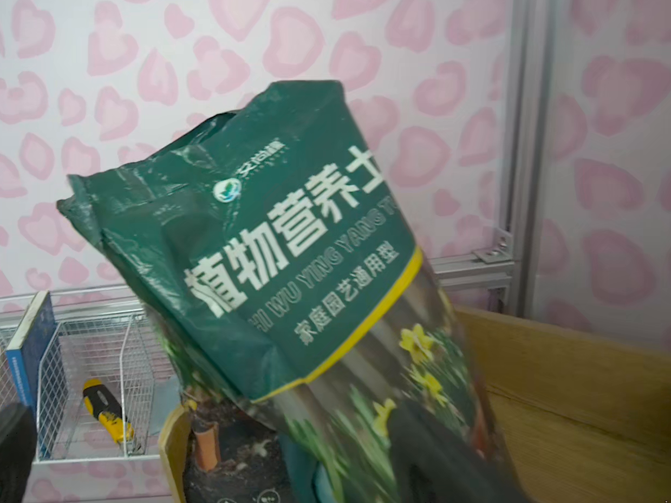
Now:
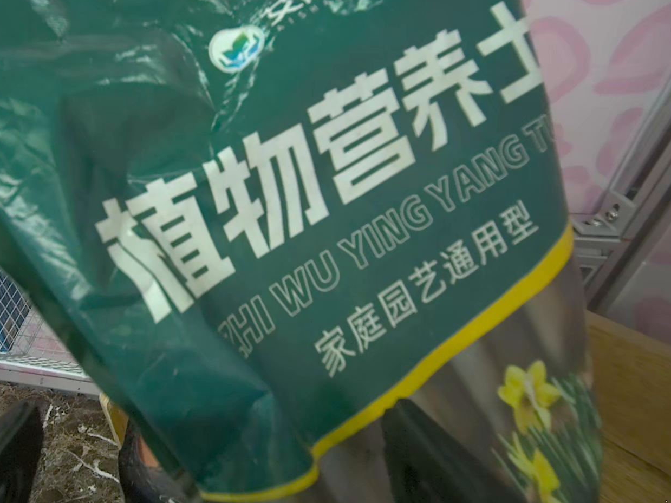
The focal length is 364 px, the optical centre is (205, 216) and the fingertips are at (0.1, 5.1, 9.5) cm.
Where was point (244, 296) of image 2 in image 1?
[254, 309]
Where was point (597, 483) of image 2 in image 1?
[467, 389]
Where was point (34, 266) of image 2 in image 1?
[162, 301]
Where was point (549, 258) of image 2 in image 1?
[408, 268]
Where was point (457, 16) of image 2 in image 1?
[332, 156]
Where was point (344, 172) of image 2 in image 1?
[292, 241]
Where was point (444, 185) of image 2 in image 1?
[344, 239]
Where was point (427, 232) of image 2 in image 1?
[341, 264]
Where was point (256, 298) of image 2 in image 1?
[260, 310]
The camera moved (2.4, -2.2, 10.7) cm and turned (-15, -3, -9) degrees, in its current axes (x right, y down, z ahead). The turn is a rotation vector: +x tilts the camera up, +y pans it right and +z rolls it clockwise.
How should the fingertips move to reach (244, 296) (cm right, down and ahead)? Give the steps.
In image 1: (254, 309)
Lens distortion: small
Corrected for the turn = (254, 309) rotated by (15, 3, 9) degrees = (264, 220)
Parallax in y = 220 - 296 = -76 px
Pixels from centre = 220 - 216 = 4 px
Depth = (focal length * move down - pixels from centre * move ahead) / parallax = (364 * (-2.2) - 4 * 10.7) / (-76) = (-800.8 - 42.8) / (-76) = -843.6 / (-76) = 11.1 cm
Right of the camera = (x - centre x) * depth / focal length = (244 - 205) * 11.1 / 364 = 1.2 cm
Down from the camera = (y - centre y) * depth / focal length = (296 - 216) * 11.1 / 364 = 2.4 cm
Offset = (right, down, depth) - fingertips = (1.2, 2.4, 11.1) - (0.1, 5.1, 9.5) = (1.1, -2.7, 1.6) cm
Between the fingers? no
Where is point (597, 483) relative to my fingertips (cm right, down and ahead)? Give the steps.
In image 1: (467, 389)
Lens distortion: small
Corrected for the turn = (467, 389) rotated by (15, 3, 9) degrees = (448, 324)
Parallax in y = 324 - 483 = -159 px
Pixels from centre = 324 - 216 = 108 px
Depth = (focal length * move down - pixels from centre * move ahead) / parallax = (364 * (-2.2) - 108 * 10.7) / (-159) = (-800.8 - 1155.6) / (-159) = -1956.4 / (-159) = 12.3 cm
Right of the camera: about 13.3 cm
Down from the camera: about 8.5 cm
Offset = (right, down, depth) - fingertips = (13.3, 8.5, 12.3) - (0.1, 5.1, 9.5) = (13.2, 3.4, 2.8) cm
Between the fingers? no
